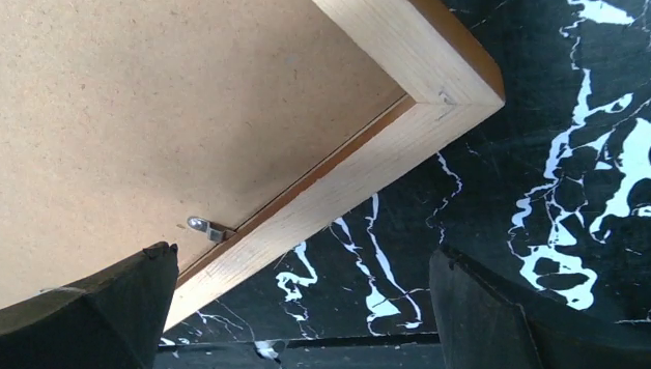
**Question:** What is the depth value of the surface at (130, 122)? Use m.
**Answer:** 0.147 metres.

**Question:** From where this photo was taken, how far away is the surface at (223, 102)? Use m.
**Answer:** 0.134 metres.

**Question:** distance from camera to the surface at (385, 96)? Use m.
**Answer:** 0.124 metres.

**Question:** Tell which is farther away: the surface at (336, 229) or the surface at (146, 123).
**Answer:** The surface at (336, 229).

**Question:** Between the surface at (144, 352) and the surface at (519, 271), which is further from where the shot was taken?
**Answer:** The surface at (519, 271).

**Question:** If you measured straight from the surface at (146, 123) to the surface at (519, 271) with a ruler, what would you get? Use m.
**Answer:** 0.147 metres.

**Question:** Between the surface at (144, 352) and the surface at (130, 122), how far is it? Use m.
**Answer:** 0.073 metres.

